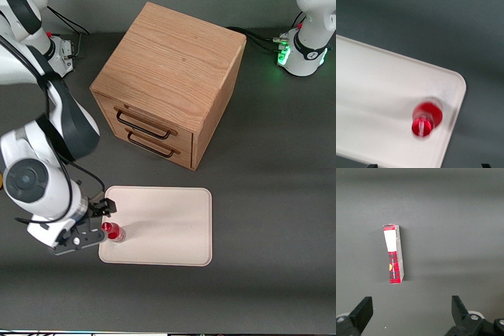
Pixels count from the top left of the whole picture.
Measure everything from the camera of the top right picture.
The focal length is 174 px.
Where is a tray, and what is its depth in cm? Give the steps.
Location: (351, 103)
Opposite edges: (353, 159), (386, 51)
Apparent size = √((386 - 353)² + (159 - 51)²) = 113 px
Physical size ≈ 27.5 cm
Depth = focal length · physical size / apparent size = 174 · 27.5 / 113 = 42.3 cm
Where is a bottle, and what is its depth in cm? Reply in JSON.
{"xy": [425, 118], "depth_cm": 24.6}
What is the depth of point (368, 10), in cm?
37.3
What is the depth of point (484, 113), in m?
0.408
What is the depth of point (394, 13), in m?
0.374
